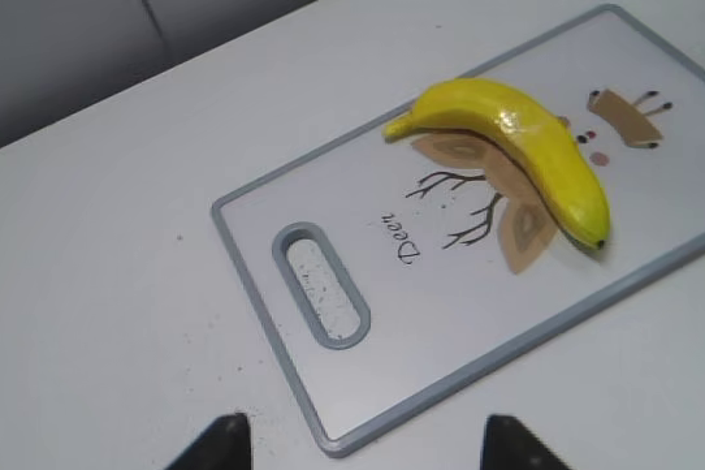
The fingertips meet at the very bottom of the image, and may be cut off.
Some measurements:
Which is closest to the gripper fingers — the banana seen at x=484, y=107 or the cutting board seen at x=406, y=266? cutting board
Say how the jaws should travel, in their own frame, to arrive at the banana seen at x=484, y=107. right by 8.5 cm; up by 3.9 cm; forward by 35.3 cm
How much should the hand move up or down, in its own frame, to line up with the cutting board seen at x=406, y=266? down by 5.9 cm
